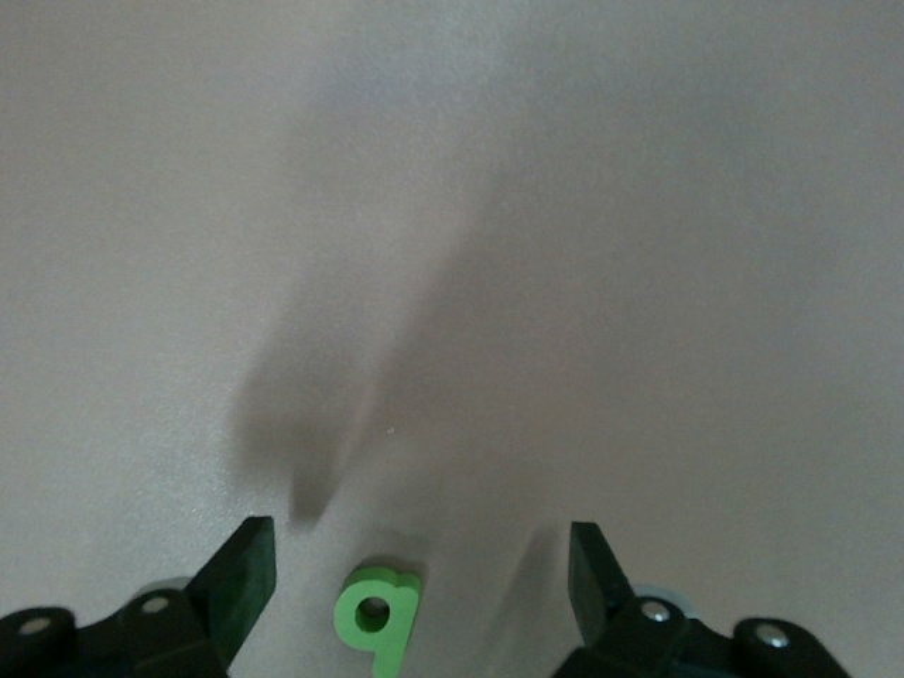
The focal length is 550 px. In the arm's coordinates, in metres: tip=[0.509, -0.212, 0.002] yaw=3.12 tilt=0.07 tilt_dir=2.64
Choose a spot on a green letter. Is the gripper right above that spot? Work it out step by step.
Green letter: at (375, 617)
Going straight down, the gripper lands at: (422, 539)
Error right in the image ≈ -0.016 m
Error up in the image ≈ -0.024 m
Image right, in the arm's axes = (cos(yaw), sin(yaw)) = (cos(3.12), sin(3.12)) = (-1.000, 0.022)
Image up, in the arm's axes = (-sin(yaw), cos(yaw)) = (-0.022, -1.000)
Move = error right * image right + error up * image up = -0.016 * (-1.000, 0.022) + (-0.024) * (-0.022, -1.000) = (0.017, 0.024) m
New position = tip + move = (0.509, -0.212) + (0.017, 0.024) = (0.526, -0.188) m
Length of the move = sqrt(0.017^2 + 0.024^2) = 0.029 m
Lined up (within 0.02 m)? 0.029 >= 0.02, so no
